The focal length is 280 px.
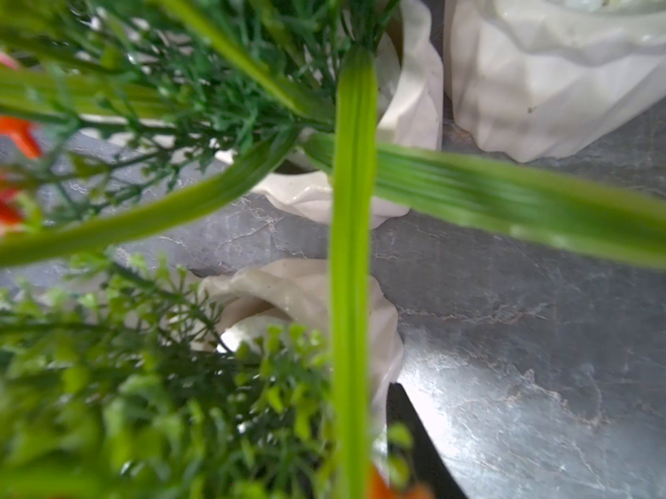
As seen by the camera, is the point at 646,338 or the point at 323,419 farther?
the point at 646,338

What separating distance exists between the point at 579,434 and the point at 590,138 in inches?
5.04

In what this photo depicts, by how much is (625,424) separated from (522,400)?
0.138 feet

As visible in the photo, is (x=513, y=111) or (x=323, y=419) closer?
(x=323, y=419)

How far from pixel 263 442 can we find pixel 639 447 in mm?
168

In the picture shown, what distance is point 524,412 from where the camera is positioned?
136 mm

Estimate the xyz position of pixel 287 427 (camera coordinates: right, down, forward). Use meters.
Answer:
(-0.011, 0.042, 0.073)

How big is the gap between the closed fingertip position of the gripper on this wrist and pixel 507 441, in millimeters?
101

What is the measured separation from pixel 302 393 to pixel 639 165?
0.17m

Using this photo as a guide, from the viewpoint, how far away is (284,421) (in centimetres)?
7.8

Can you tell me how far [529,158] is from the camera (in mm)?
133

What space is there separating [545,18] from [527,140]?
58mm

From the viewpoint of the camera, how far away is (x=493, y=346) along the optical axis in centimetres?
14.1

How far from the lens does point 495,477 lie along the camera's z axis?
140mm

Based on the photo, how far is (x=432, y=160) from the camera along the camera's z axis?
5.2 centimetres

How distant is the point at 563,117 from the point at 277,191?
10.5 centimetres

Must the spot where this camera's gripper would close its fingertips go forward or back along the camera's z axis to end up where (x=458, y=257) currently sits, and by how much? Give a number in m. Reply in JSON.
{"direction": "forward", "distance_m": 0.051}

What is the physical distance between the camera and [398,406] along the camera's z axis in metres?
0.08

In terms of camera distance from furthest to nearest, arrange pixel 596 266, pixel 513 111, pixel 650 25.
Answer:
pixel 596 266 → pixel 513 111 → pixel 650 25

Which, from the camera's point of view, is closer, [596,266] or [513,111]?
[513,111]

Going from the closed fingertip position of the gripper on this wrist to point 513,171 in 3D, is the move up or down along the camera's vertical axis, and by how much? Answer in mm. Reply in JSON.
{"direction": "up", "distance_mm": 60}

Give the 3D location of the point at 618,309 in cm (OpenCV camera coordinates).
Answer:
(13.4, 2.6, 12.2)

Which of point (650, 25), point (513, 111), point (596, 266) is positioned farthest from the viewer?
point (596, 266)

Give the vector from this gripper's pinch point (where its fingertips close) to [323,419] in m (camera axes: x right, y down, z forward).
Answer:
(-0.009, -0.006, -0.021)

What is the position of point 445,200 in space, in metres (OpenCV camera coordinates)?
(0.021, -0.009, 0.051)

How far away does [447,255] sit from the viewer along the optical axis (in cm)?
14.9

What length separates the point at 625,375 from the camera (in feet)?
0.40
